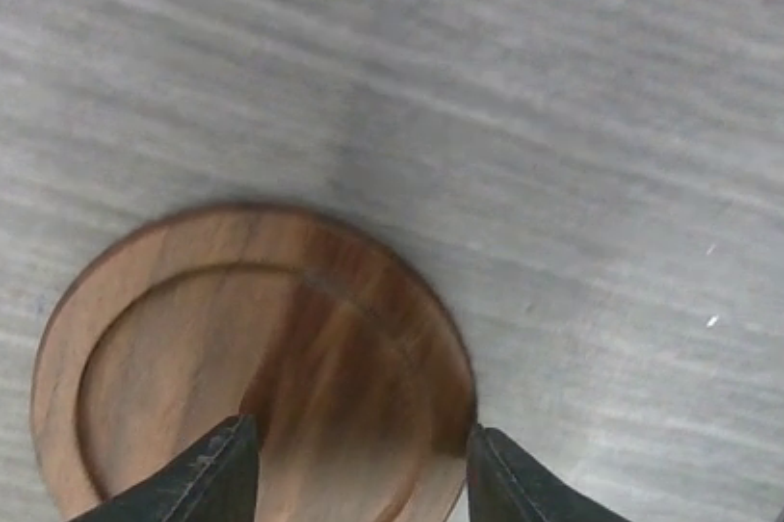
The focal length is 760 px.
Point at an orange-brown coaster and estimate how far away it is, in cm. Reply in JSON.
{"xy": [264, 311], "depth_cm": 14.6}
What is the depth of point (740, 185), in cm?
14.7
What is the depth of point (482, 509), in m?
0.128
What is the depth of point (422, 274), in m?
0.149
